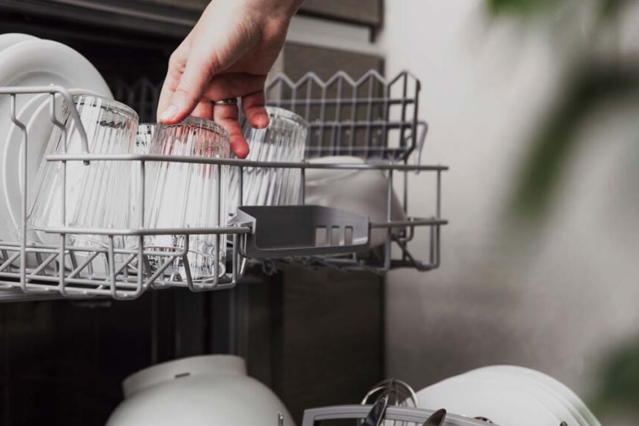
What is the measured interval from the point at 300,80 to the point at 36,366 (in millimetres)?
441

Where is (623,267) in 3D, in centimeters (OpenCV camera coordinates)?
(37, 7, 98)

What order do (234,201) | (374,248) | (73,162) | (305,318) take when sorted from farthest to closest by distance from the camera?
(305,318) > (374,248) > (234,201) > (73,162)

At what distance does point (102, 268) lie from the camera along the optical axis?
59cm

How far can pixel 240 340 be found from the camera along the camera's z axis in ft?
3.08

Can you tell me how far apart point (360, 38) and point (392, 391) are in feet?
1.76

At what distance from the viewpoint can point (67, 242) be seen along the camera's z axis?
57 cm

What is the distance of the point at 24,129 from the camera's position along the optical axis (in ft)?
1.66

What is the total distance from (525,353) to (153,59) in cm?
59

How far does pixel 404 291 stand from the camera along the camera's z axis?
113 cm

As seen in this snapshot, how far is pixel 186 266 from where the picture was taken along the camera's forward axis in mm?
490

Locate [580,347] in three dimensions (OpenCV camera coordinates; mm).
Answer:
(322, 166, 986)

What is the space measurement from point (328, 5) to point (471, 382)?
1.71ft

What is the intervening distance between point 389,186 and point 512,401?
0.22 m

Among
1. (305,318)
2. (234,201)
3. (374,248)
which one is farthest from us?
(305,318)

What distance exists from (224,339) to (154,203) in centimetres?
43

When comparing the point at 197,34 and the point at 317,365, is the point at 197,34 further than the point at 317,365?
No

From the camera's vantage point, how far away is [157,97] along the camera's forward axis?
36.2 inches

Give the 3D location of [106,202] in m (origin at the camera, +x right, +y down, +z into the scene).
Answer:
(-0.14, -0.01, 0.53)

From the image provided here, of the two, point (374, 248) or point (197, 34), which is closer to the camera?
point (197, 34)

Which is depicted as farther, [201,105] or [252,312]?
[252,312]

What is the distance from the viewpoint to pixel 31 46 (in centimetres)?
63

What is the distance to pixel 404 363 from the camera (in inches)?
44.8
